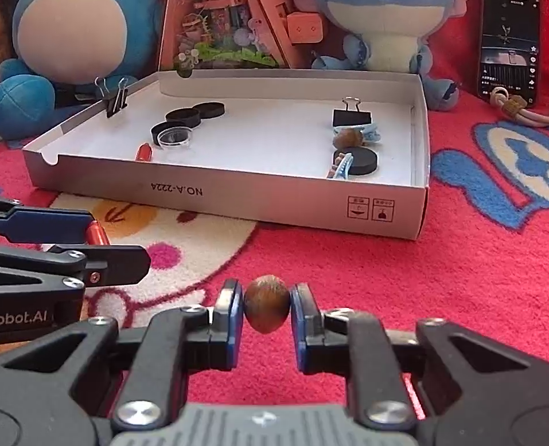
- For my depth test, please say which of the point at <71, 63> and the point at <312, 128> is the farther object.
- The point at <71, 63>.
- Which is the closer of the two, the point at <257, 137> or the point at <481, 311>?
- The point at <481, 311>.
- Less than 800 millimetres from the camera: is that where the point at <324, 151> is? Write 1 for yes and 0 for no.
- 1
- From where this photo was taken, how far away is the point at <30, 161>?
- 303 millimetres.
